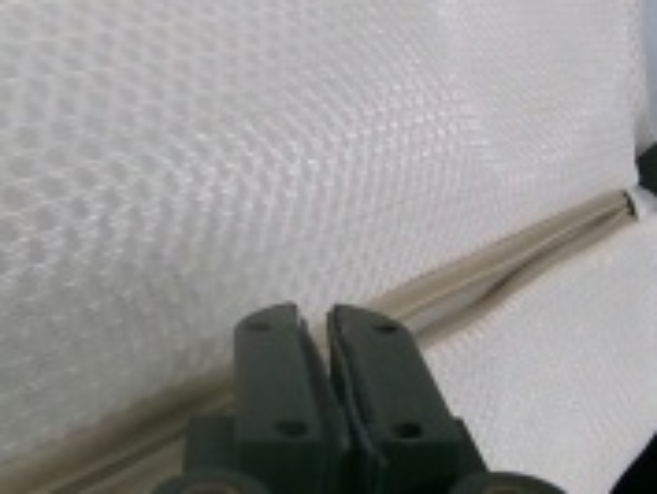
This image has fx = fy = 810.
Prompt: Compared with the point at column 206, row 68, is the point at column 532, row 161 closer to the camera?
Response: No.

Prompt: Compared with the point at column 528, row 57, is the point at column 83, row 269 closer to the camera?
Response: Yes.

Prompt: Compared with the point at column 640, row 91, is the point at column 525, row 239 closer to the camera?
Response: Yes.

Prompt: Find the real distance, not the image one, between the point at column 528, row 57 and the point at column 83, row 269. I need it in cm.
Response: About 18.1 cm apart.

Prompt: Not the pixel distance, the real one: how far is the point at column 640, row 91 from the point at column 532, row 161? I need it in cm.
Response: approx 11.1 cm

Prompt: What's the z-distance of the point at column 261, row 39 from the camera? I need it in cm.
Response: 17.1 cm.

